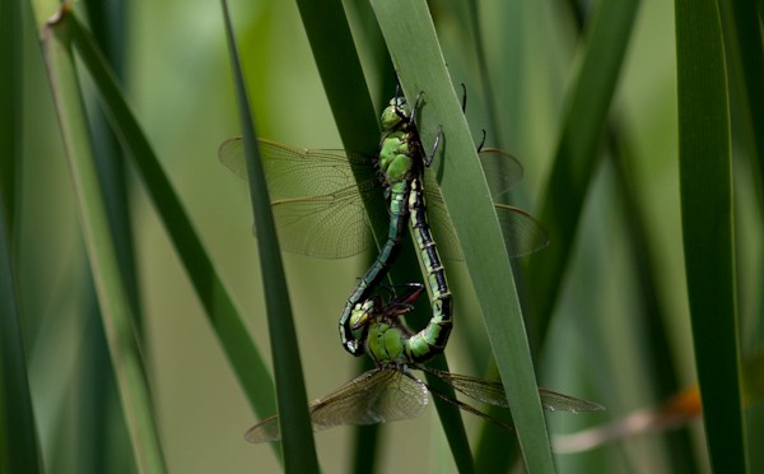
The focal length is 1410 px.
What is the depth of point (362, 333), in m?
0.385
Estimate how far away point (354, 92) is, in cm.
31.1
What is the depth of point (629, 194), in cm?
42.7
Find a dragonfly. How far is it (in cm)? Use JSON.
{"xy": [400, 379], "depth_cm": 39.0}
